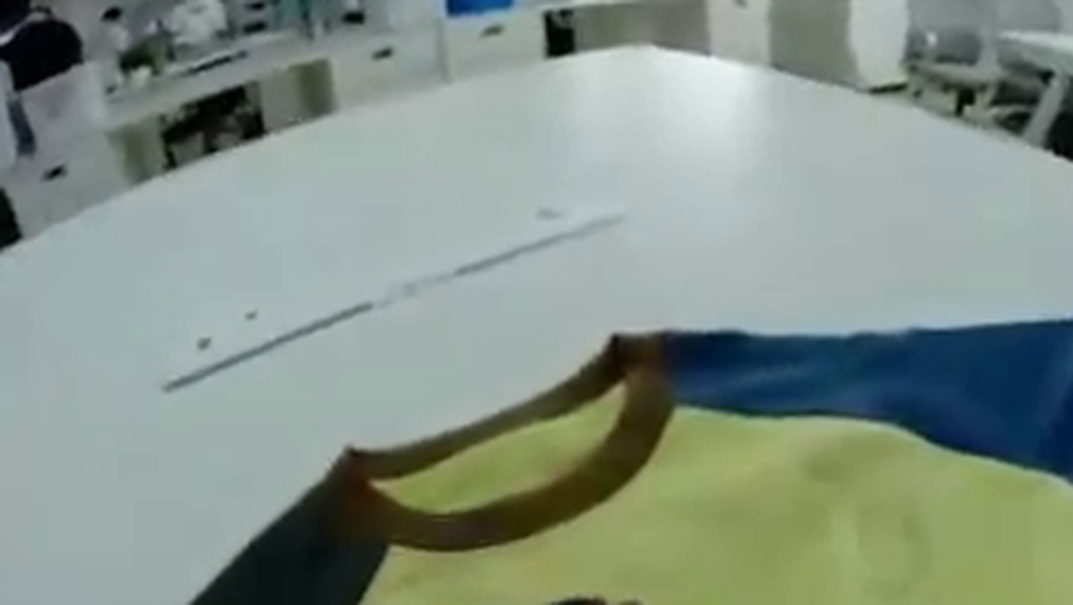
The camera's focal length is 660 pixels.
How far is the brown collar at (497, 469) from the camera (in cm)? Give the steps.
Actual span ≈ 12.4 cm
Edges: (357, 529), (671, 395)
Span in the image = sqrt((671 - 357)^2 + (529 - 395)^2) = 341 px
Depth = focal length * actual span / span in the image = 660 * 12.4 / 341 = 24.0 cm
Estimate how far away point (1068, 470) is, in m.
0.20
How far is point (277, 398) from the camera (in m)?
0.28
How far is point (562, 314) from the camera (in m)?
0.32
